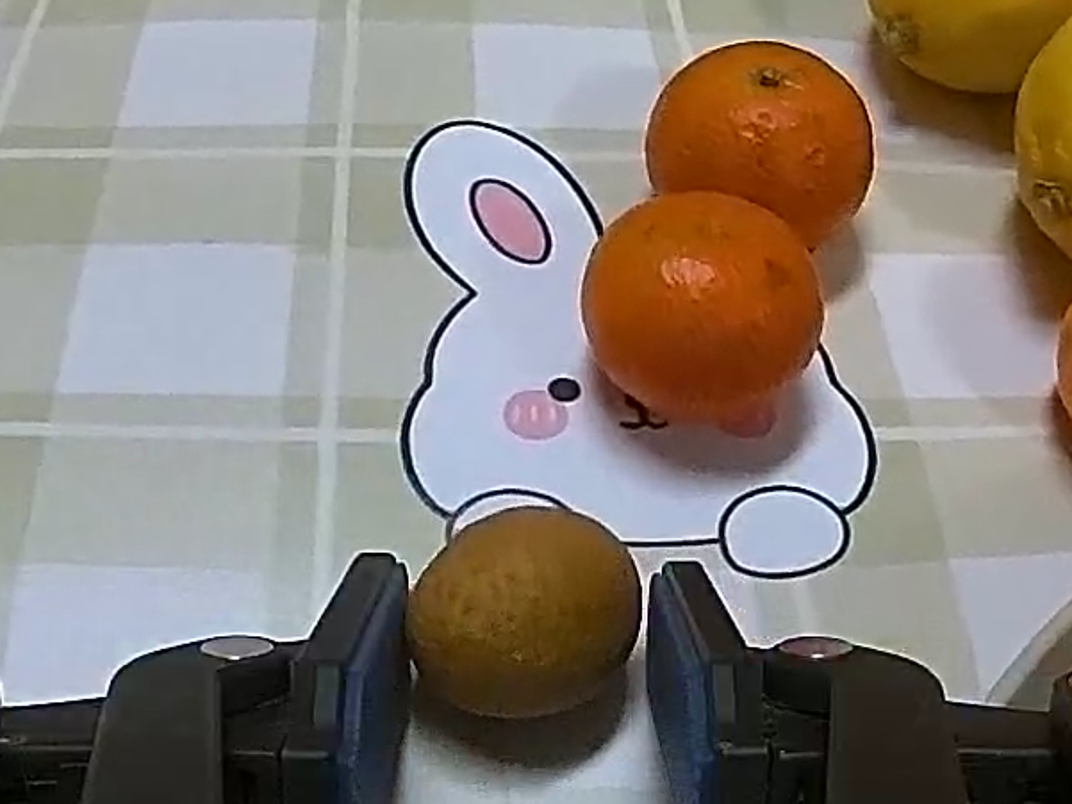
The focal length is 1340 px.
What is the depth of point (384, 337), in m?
0.20
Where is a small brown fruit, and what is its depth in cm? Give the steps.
Location: (525, 612)
Opposite edges: (524, 503), (524, 719)
Apparent size = 719 - 503 = 216 px
Physical size ≈ 2.4 cm
Distance = focal length · physical size / apparent size = 1340 · 2.4 / 216 = 14.9 cm
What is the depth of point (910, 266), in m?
0.22
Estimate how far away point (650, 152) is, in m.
0.21
